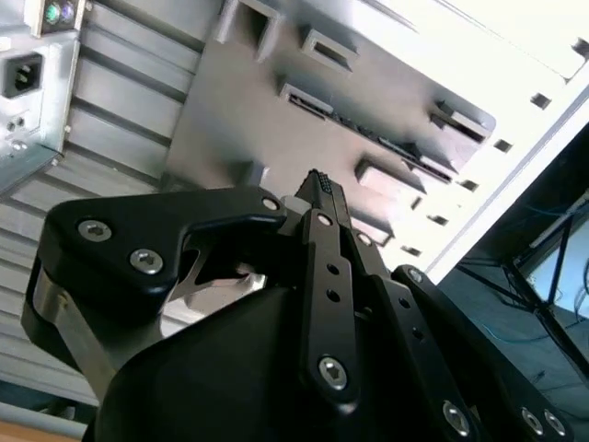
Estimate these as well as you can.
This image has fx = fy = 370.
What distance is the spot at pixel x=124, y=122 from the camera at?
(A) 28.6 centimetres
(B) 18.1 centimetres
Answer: (A) 28.6 centimetres
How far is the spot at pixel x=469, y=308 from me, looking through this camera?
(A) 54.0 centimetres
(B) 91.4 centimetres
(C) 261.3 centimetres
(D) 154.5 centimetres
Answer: (D) 154.5 centimetres
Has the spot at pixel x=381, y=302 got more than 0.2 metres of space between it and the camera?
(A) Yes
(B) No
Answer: (B) No
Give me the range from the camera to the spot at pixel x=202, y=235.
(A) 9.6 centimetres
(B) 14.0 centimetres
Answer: (A) 9.6 centimetres
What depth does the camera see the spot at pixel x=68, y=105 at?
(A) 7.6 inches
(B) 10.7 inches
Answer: (B) 10.7 inches
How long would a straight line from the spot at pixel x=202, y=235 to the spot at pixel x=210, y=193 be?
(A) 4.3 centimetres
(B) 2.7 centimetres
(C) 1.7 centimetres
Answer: (C) 1.7 centimetres
